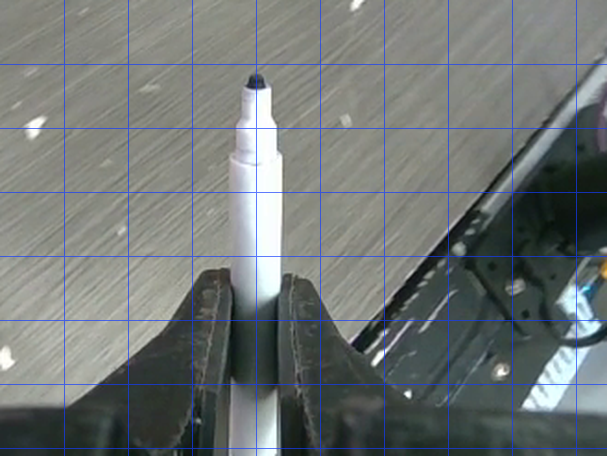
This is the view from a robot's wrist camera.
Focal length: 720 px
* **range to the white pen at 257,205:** 122 millimeters
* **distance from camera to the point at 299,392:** 88 millimeters
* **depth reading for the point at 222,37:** 398 millimeters
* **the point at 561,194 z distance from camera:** 485 millimeters
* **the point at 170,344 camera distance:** 104 millimeters
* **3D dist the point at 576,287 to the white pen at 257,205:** 447 millimeters
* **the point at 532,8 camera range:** 562 millimeters
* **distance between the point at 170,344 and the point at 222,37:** 319 millimeters
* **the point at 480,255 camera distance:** 465 millimeters
